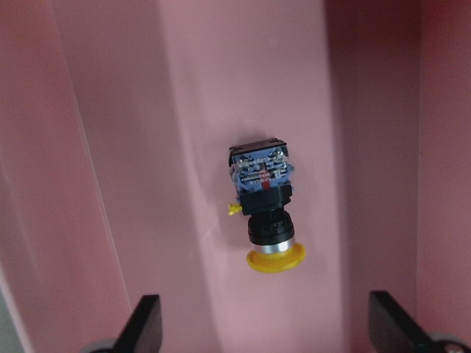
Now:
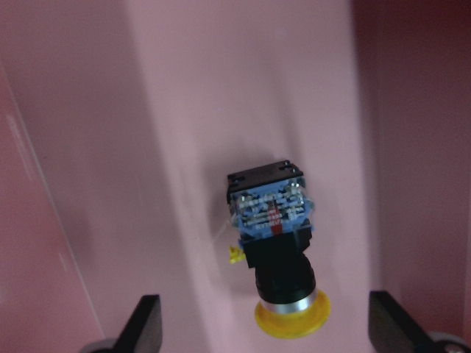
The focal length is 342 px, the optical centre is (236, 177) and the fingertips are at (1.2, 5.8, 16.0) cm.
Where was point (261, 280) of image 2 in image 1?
[252, 228]
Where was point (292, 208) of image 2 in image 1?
[277, 169]
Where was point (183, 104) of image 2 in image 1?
[198, 91]
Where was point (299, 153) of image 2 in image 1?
[284, 134]
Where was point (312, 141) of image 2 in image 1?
[294, 125]
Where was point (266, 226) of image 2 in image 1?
[257, 183]
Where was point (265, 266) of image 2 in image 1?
[256, 216]
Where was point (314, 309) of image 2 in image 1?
[293, 254]
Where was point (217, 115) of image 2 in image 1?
[224, 102]
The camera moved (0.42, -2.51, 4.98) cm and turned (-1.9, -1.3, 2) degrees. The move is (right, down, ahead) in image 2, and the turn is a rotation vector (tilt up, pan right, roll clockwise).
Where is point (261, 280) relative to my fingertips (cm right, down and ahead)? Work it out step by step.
Same point in image 1: (252, 228)
Lens distortion: small
Without the rotation = (252, 228) rotated by (1.9, 1.3, -2) degrees = (261, 216)
Parallax in y = 216 - 280 = -64 px
Pixels from centre = 216 - 177 = 39 px
Depth = (focal length * move down - pixels from centre * move ahead) / parallax = (342 * (-2.51) - 39 * 4.98) / (-64) = (-858.42 - 194.22) / (-64) = -1052.64 / (-64) = 16.4 cm
Right of the camera = (x - centre x) * depth / focal length = (261 - 236) * 16.4 / 342 = 1.2 cm
Down from the camera = (y - centre y) * depth / focal length = (280 - 177) * 16.4 / 342 = 4.9 cm
Offset = (right, down, depth) - fingertips = (1.2, 4.9, 16.4) - (1.2, 5.8, 16.0) = (0.0, -0.9, 0.4) cm
Between the fingers? yes
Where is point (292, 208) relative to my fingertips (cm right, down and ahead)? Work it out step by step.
Same point in image 1: (277, 169)
Lens distortion: small
Without the rotation = (277, 169) rotated by (1.9, 1.3, -2) degrees = (284, 156)
Parallax in y = 156 - 208 = -52 px
Pixels from centre = 156 - 177 = -21 px
Depth = (focal length * move down - pixels from centre * move ahead) / parallax = (342 * (-2.51) - (-21) * 4.98) / (-52) = (-858.42 - (-104.58)) / (-52) = -753.84 / (-52) = 14.5 cm
Right of the camera = (x - centre x) * depth / focal length = (292 - 236) * 14.5 / 342 = 2.4 cm
Down from the camera = (y - centre y) * depth / focal length = (208 - 177) * 14.5 / 342 = 1.3 cm
Offset = (right, down, depth) - fingertips = (2.4, 1.3, 14.5) - (1.2, 5.8, 16.0) = (1.2, -4.5, -1.5) cm
Between the fingers? no
